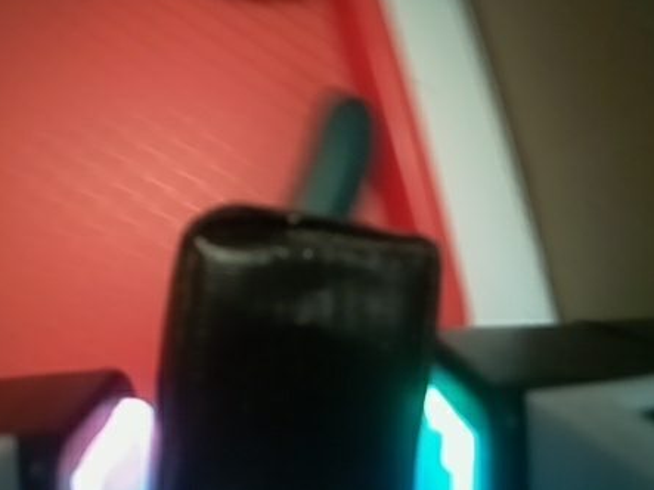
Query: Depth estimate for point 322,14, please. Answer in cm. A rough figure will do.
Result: Maybe 20cm.
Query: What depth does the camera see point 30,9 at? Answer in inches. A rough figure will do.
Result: The depth is 7in.
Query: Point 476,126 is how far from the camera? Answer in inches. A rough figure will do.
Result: Around 8in.
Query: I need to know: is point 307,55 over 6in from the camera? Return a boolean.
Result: True
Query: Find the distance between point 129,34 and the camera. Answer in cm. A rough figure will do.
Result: Roughly 18cm.
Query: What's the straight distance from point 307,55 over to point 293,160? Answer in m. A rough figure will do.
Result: Best guess: 0.04m.
